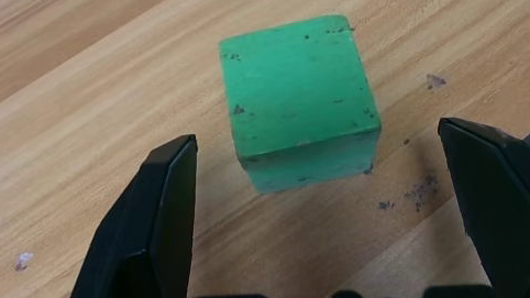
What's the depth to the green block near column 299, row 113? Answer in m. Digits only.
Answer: 0.119
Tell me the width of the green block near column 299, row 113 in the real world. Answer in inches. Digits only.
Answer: 1.6
